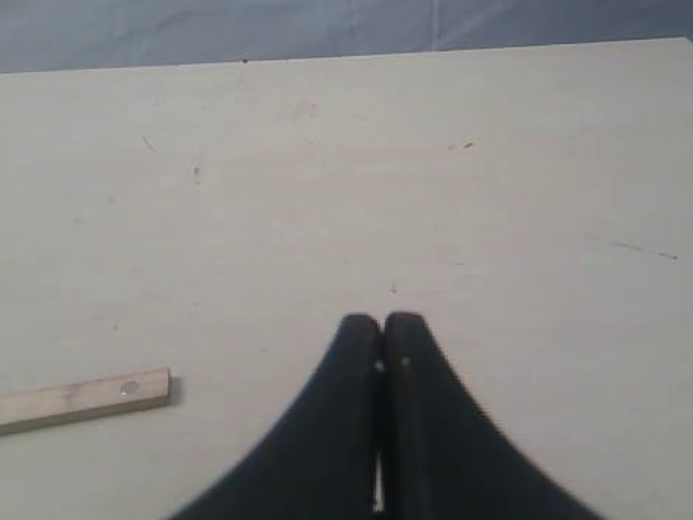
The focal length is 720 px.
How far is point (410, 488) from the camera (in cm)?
7.1
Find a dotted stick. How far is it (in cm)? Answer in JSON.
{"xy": [44, 405], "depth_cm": 33.8}
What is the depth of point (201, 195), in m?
0.49
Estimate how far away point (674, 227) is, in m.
0.46
